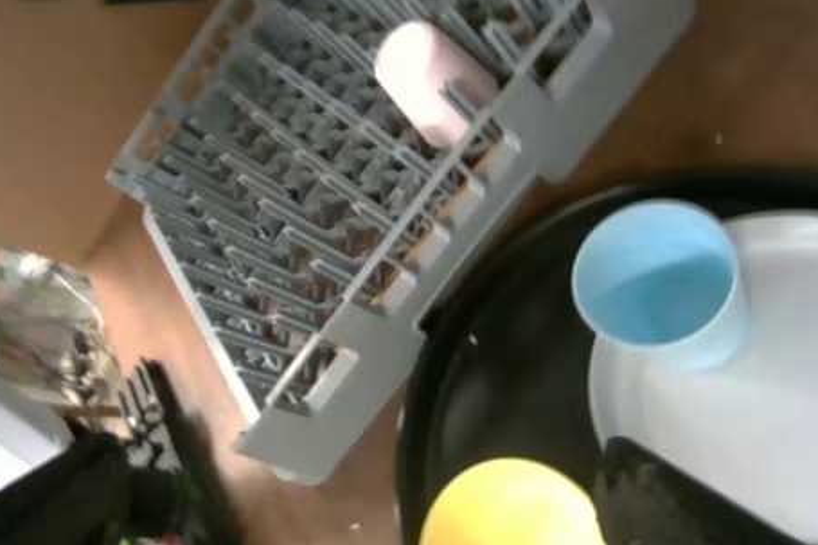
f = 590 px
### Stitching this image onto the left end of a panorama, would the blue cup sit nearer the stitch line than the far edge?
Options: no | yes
yes

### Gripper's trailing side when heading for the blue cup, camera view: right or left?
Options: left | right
left

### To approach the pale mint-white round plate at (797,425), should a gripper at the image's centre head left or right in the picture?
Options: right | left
right

